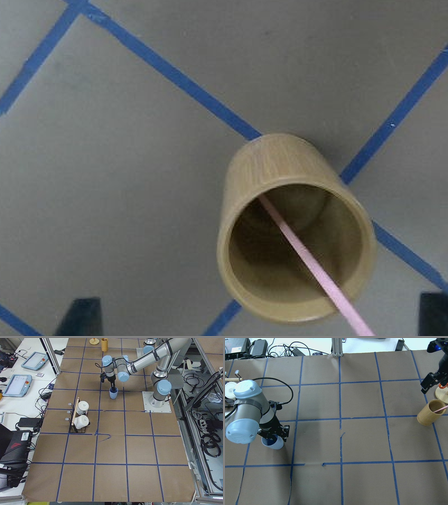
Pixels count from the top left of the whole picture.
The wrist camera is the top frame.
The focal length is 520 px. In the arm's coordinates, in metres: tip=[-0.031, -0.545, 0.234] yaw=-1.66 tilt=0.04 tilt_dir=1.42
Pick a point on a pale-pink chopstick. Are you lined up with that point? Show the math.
Pale-pink chopstick: at (335, 296)
Going straight down, the gripper lands at: (246, 167)
Error right in the picture ≈ 0.043 m
Error up in the picture ≈ -0.042 m
Picture right, in the arm's axes = (cos(yaw), sin(yaw)) = (cos(-1.66), sin(-1.66)) = (-0.089, -0.996)
Picture up, in the arm's axes = (-sin(yaw), cos(yaw)) = (0.996, -0.089)
Move = error right × picture right + error up × picture up = 0.043 × (-0.089, -0.996) + (-0.042) × (0.996, -0.089) = (-0.046, -0.039) m
Target = tip + move = (-0.031, -0.545) + (-0.046, -0.039) = (-0.077, -0.584) m
Distance to move = √((-0.046)² + (-0.039)²) = 0.060 m
Lined up (within 0.02 m)? 0.060 ≥ 0.02, so no
